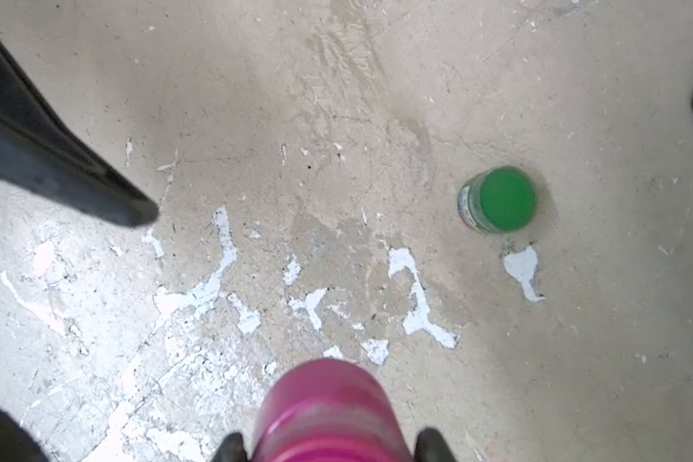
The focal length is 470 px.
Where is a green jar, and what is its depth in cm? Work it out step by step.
Location: (499, 200)
Edges: (457, 200), (537, 200)
Span in pixels = 537 - 457 = 80 px
True span ≈ 4.1 cm
Depth = focal length × true span / span in pixels = 470 × 4.1 / 80 = 24.1 cm
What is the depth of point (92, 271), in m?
0.262
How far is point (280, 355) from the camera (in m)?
0.263
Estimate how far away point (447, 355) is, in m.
0.269
